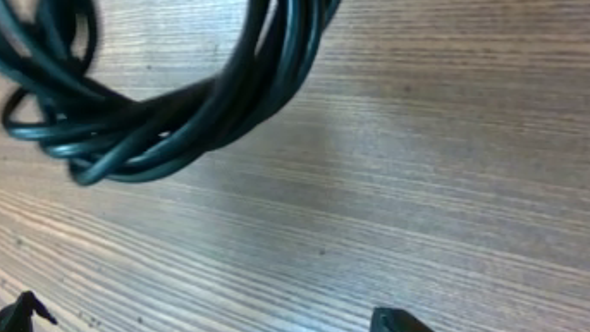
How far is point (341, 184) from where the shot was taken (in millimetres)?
307

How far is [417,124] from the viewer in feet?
0.92

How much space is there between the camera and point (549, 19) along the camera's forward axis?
247mm

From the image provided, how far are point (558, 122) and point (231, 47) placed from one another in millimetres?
179

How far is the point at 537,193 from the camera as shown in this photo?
258mm

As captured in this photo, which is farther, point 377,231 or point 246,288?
point 246,288

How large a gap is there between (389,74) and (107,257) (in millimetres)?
262

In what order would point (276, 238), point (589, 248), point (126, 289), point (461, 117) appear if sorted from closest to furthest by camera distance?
point (589, 248) → point (461, 117) → point (276, 238) → point (126, 289)

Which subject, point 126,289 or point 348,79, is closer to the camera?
point 348,79

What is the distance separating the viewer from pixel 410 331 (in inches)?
3.44

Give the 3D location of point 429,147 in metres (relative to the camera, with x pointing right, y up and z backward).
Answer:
(0.063, 0.010, -0.280)

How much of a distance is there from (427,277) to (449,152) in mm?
63

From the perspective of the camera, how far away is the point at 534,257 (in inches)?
10.31

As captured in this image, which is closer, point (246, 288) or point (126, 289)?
point (246, 288)

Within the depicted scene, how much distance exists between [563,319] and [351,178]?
0.363ft

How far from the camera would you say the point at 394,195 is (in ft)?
0.96

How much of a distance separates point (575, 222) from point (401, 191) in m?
0.07

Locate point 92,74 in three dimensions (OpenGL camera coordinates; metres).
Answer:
(-0.156, 0.070, -0.410)

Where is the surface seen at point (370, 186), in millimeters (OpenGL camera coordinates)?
(38, -10, -299)

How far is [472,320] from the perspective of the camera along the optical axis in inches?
10.98

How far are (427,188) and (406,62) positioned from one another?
2.43 inches

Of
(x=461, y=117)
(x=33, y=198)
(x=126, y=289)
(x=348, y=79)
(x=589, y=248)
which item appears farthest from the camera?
(x=33, y=198)

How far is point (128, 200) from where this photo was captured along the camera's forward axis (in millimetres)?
401
